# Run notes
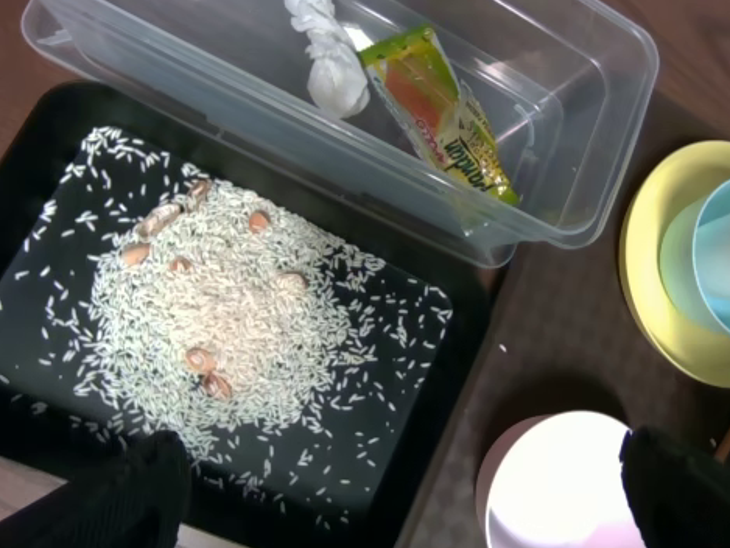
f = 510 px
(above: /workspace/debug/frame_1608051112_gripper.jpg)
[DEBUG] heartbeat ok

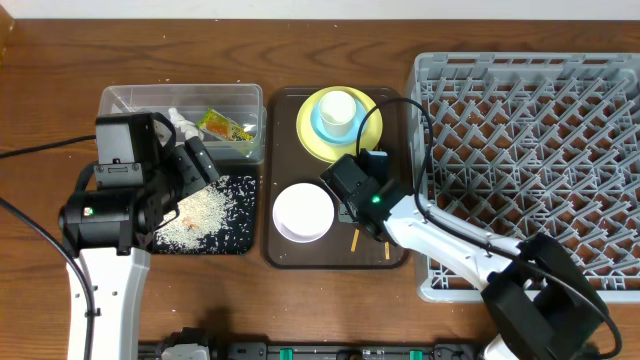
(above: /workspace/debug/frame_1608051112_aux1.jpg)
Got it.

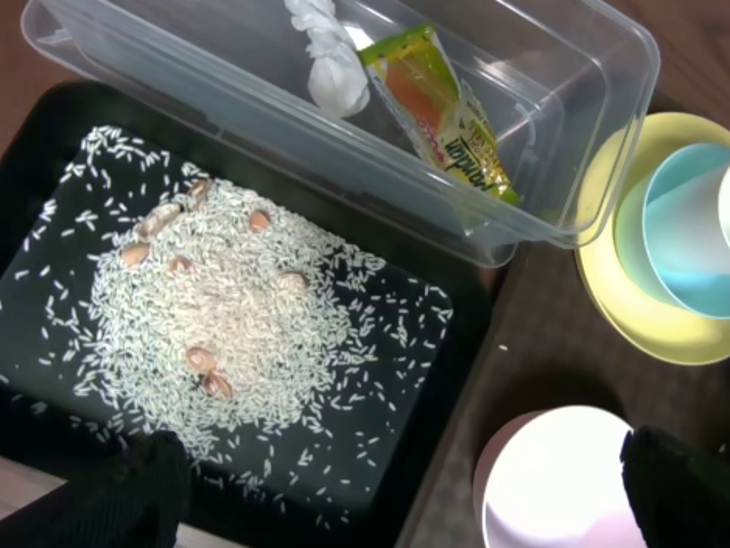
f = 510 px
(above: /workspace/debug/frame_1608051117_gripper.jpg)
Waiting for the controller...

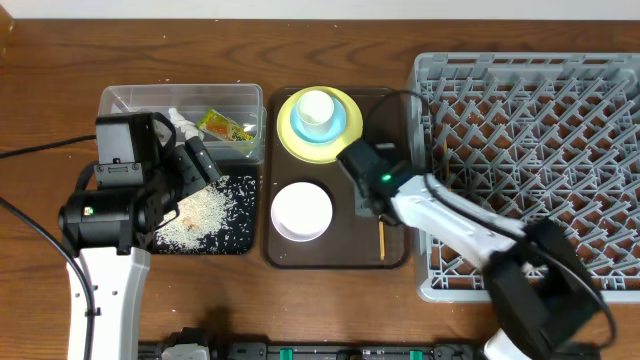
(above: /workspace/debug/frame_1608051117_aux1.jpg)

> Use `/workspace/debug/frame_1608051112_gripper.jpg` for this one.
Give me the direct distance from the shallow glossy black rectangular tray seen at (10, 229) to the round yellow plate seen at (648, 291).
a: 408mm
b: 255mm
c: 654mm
a
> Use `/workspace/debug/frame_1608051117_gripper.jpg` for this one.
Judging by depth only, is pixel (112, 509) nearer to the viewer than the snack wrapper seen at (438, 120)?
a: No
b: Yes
b
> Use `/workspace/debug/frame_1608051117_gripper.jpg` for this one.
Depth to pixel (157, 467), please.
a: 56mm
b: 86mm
b
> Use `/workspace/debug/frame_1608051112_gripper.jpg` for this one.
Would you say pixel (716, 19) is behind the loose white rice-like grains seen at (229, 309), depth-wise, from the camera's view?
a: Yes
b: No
a
